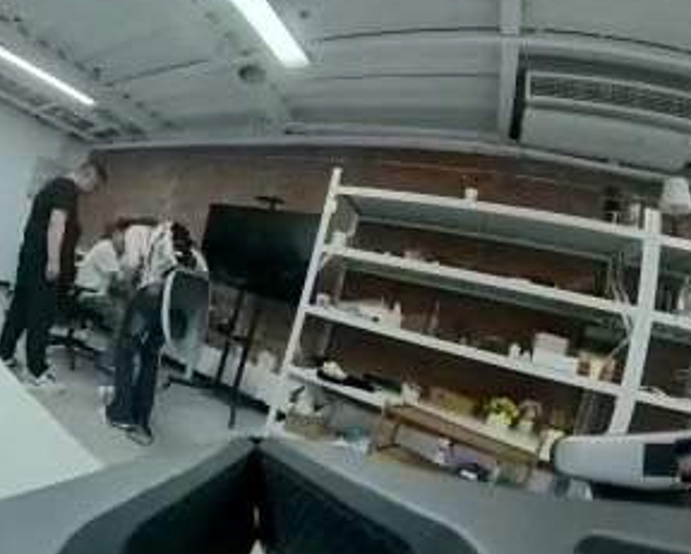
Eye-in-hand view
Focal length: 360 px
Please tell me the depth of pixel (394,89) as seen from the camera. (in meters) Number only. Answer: 2.88
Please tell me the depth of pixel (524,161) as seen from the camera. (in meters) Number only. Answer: 2.84
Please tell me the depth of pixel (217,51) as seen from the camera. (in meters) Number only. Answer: 2.42
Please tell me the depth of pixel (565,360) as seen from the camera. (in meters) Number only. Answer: 2.04
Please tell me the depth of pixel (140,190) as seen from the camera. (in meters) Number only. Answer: 3.95
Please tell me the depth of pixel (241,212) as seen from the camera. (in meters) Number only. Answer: 3.03
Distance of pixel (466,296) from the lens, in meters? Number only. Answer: 2.67
